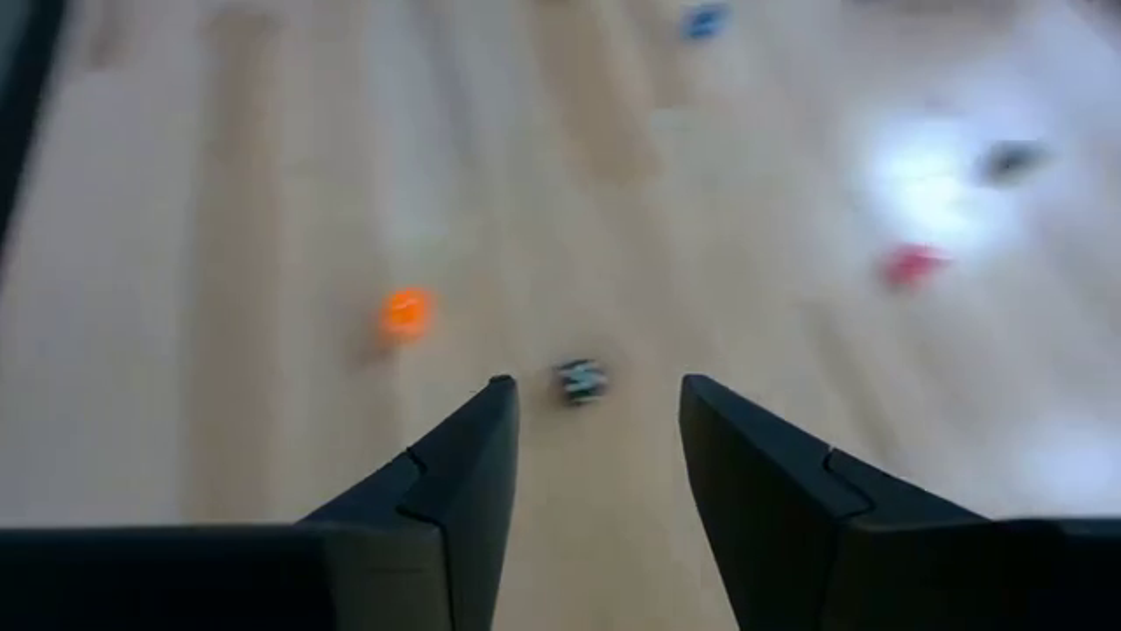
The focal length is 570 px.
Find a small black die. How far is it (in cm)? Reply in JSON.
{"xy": [582, 377], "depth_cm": 21.5}
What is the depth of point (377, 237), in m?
0.246
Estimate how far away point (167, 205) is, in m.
0.239
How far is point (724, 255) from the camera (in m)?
0.267
